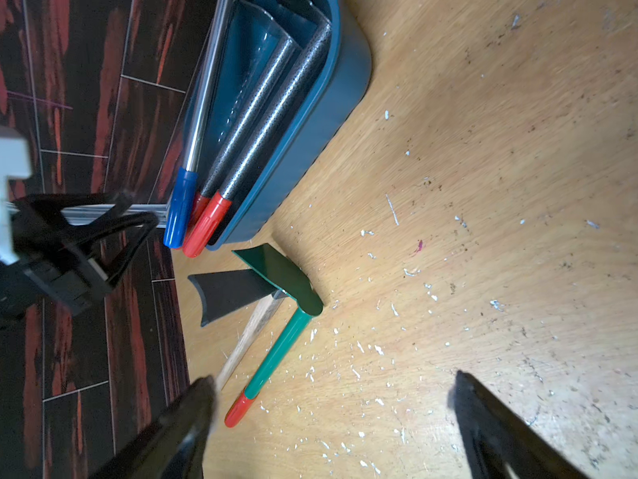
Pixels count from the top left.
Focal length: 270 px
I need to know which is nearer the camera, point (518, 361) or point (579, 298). Point (579, 298).
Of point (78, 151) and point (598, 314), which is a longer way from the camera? Point (78, 151).
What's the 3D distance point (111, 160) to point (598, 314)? About 880 mm.
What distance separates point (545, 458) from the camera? About 60 mm.
